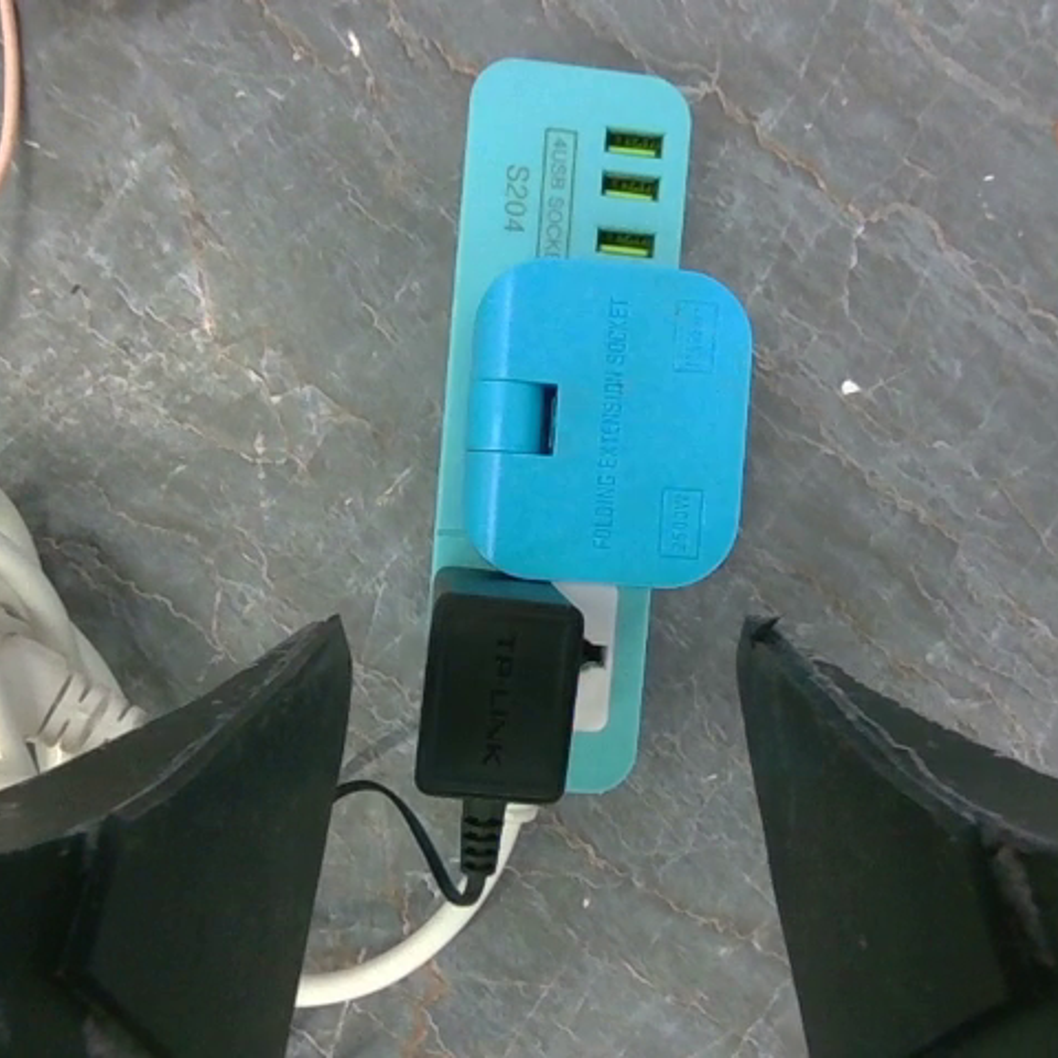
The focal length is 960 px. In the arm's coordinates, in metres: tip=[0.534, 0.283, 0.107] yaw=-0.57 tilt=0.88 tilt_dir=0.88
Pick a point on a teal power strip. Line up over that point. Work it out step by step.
Teal power strip: at (576, 133)
Spot straight below the gripper: (534, 631)
Offset right in the picture ≈ 0.015 m
Offset up in the picture ≈ 0.101 m
Picture right, in the arm's axes = (cos(yaw), sin(yaw)) = (cos(-0.57), sin(-0.57)) = (0.842, -0.540)
Picture up, in the arm's axes = (-sin(yaw), cos(yaw)) = (0.540, 0.842)
Move = offset right · picture right + offset up · picture up = 0.015 · (0.842, -0.540) + 0.101 · (0.540, 0.842) = (0.067, 0.077) m
Goal = tip + move = (0.534, 0.283) + (0.067, 0.077) = (0.601, 0.360) m
Length of the move = √(0.067² + 0.077²) = 0.102 m
Lined up already (within 0.02 m)? 0.102 ≥ 0.02, so no
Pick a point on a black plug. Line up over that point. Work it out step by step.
Black plug: at (505, 684)
Spot straight below the gripper: (534, 631)
Offset right in the picture ≈ -0.005 m
Offset up in the picture ≈ -0.009 m
Picture right, in the arm's axes = (cos(yaw), sin(yaw)) = (cos(-0.57), sin(-0.57)) = (0.842, -0.540)
Picture up, in the arm's axes = (-sin(yaw), cos(yaw)) = (0.540, 0.842)
Move = offset right · picture right + offset up · picture up = -0.005 · (0.842, -0.540) + (-0.009) · (0.540, 0.842) = (-0.009, -0.005) m
Goal = tip + move = (0.534, 0.283) + (-0.009, -0.005) = (0.525, 0.278) m
Length of the move = √((-0.009)² + (-0.005)²) = 0.010 m
Lined up already (within 0.02 m)? 0.010 < 0.02, so yes
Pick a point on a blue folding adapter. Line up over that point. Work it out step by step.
Blue folding adapter: at (605, 430)
Spot straight below the gripper: (534, 631)
Offset right in the picture ≈ 0.017 m
Offset up in the picture ≈ 0.036 m
Picture right, in the arm's axes = (cos(yaw), sin(yaw)) = (cos(-0.57), sin(-0.57)) = (0.842, -0.540)
Picture up, in the arm's axes = (-sin(yaw), cos(yaw)) = (0.540, 0.842)
Move = offset right · picture right + offset up · picture up = 0.017 · (0.842, -0.540) + 0.036 · (0.540, 0.842) = (0.034, 0.021) m
Goal = tip + move = (0.534, 0.283) + (0.034, 0.021) = (0.568, 0.304) m
Length of the move = √(0.034² + 0.021²) = 0.040 m
Lined up already (within 0.02 m)? 0.040 ≥ 0.02, so no
